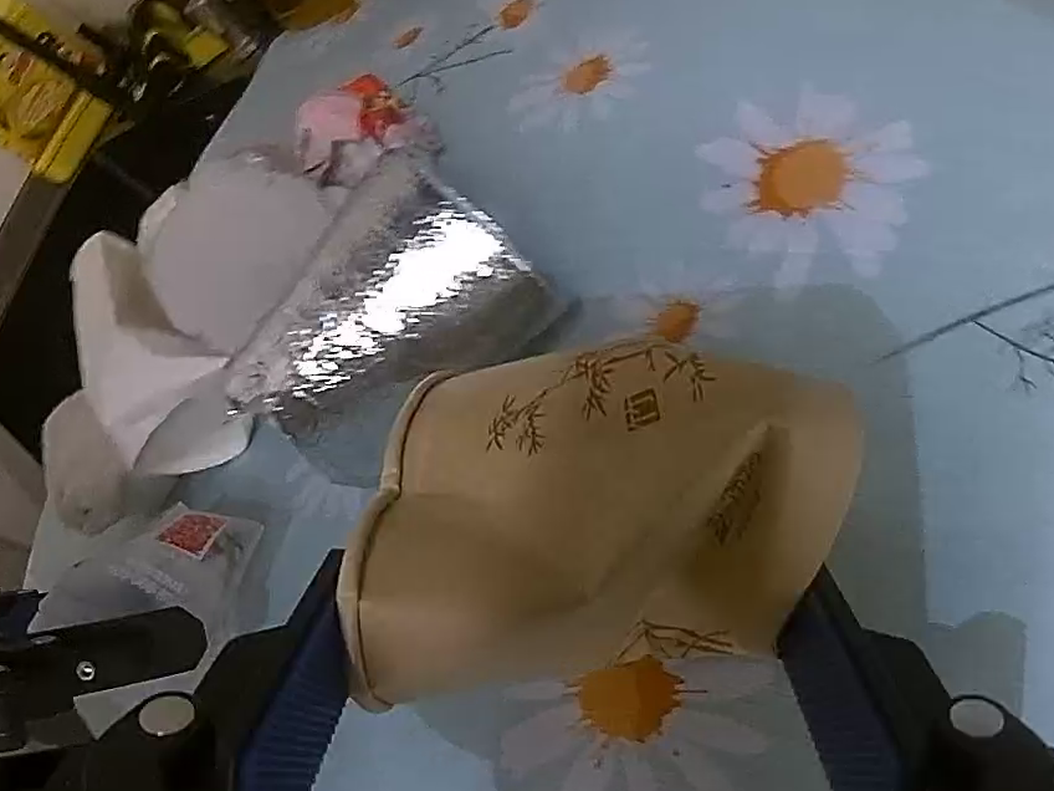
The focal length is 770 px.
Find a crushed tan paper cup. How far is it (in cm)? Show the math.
Pixel: (572, 511)
Endpoints: (348, 545), (857, 474)
Apparent size = sqrt((857 - 348)^2 + (545 - 474)^2) = 514 px
Real size ≈ 7.8 cm
Depth = focal length * real size / apparent size = 770 * 7.8 / 514 = 11.7 cm
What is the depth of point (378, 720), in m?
0.191
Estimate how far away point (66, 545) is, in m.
0.339
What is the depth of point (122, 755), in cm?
6.5
